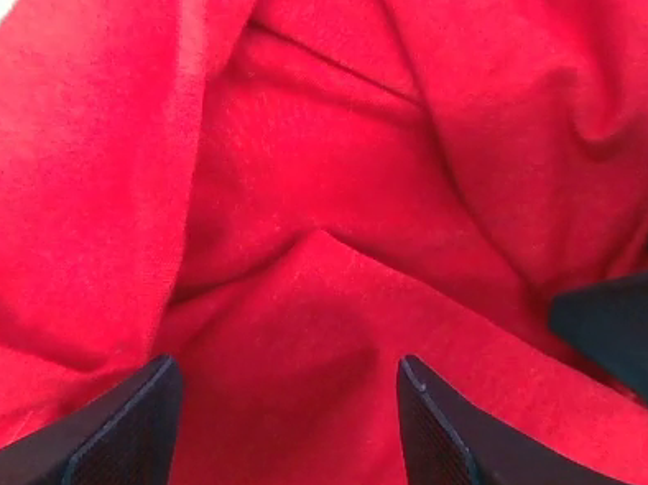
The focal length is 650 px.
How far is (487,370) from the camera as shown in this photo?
17.1 cm

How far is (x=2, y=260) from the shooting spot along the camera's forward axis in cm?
14.3

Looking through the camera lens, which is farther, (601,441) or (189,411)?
(601,441)

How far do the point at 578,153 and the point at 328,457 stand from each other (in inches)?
3.94

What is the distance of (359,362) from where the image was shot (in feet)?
0.54

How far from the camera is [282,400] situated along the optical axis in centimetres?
16.0

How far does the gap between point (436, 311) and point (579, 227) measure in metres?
0.04

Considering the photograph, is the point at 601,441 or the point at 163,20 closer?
the point at 163,20

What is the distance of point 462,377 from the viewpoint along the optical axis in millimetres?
171

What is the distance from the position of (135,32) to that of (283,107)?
0.04 m

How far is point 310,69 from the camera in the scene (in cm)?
16.4

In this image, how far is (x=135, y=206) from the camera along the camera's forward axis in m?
0.14

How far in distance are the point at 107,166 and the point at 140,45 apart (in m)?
0.03

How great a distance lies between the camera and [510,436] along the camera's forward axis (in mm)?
94

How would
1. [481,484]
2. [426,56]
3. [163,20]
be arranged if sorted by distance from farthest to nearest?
[426,56] > [163,20] > [481,484]

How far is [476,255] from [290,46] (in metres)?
0.07

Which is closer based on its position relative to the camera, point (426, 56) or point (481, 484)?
point (481, 484)

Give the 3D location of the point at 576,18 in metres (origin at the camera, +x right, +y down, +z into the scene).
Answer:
(0.062, -0.055, 0.162)

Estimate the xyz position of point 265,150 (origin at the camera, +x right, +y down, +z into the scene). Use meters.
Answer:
(-0.015, -0.023, 0.164)

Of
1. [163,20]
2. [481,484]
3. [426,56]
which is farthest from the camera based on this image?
[426,56]

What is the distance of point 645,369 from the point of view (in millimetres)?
144

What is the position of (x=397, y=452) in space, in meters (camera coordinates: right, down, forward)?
(0.019, 0.056, 0.166)

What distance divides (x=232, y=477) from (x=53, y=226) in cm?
7.5
